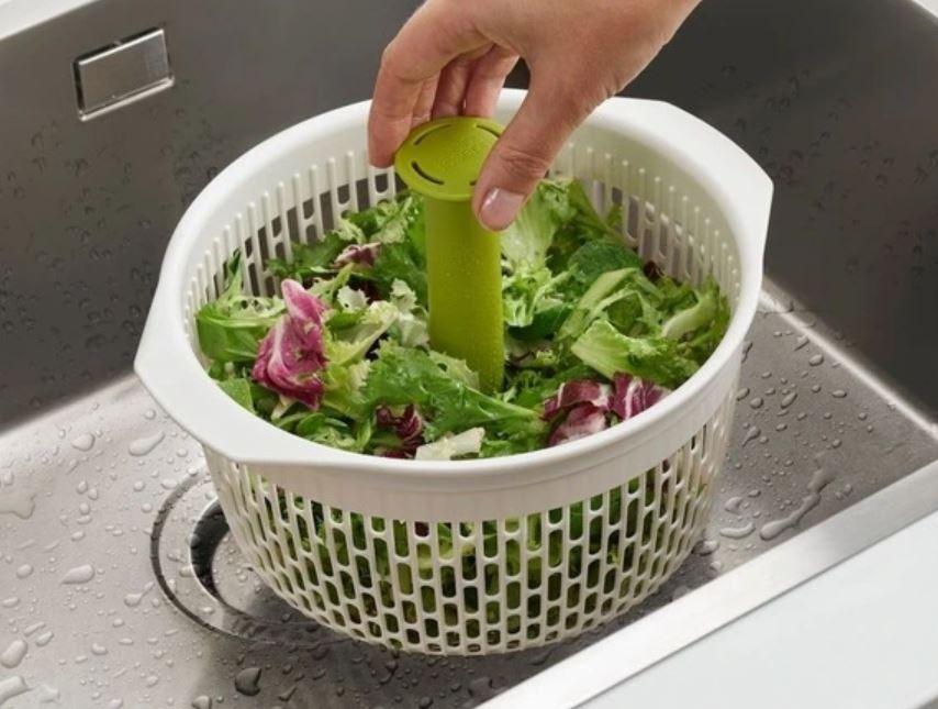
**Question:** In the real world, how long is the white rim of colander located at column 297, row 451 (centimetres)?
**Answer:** 25.6cm

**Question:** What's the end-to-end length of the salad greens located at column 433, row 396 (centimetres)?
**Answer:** 22.3cm

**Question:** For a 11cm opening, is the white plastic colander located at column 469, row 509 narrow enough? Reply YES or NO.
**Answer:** NO

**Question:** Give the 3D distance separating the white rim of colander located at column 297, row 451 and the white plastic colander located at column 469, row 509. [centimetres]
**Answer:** 7.4cm

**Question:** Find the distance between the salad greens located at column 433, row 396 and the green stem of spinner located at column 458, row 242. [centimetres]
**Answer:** 6.4cm

